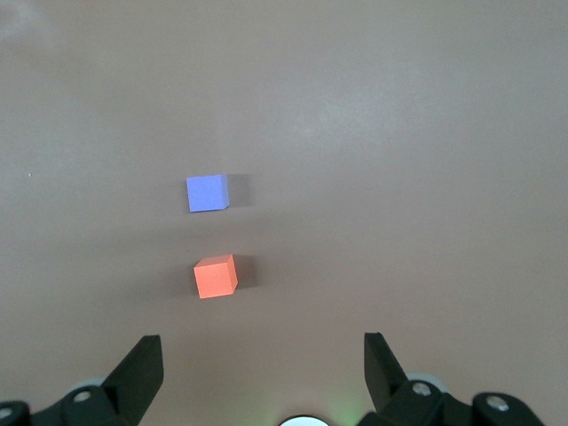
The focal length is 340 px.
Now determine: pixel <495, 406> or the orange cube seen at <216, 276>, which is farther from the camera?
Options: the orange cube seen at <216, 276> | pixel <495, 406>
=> the orange cube seen at <216, 276>
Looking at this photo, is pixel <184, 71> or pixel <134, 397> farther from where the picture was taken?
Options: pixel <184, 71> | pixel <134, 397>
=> pixel <184, 71>
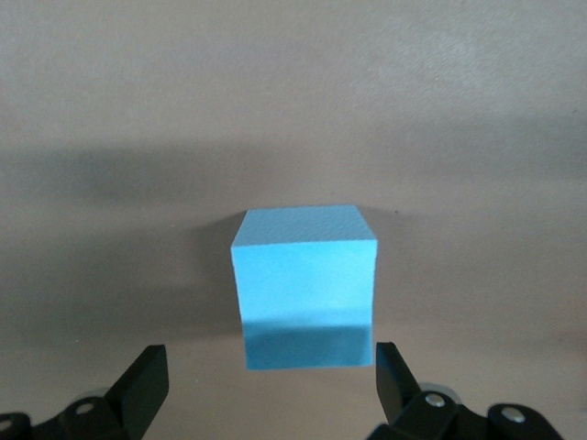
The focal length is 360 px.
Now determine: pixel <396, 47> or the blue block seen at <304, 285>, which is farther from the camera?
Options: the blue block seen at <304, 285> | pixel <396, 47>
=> pixel <396, 47>
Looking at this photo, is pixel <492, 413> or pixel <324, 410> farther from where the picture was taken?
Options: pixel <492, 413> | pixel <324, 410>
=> pixel <324, 410>
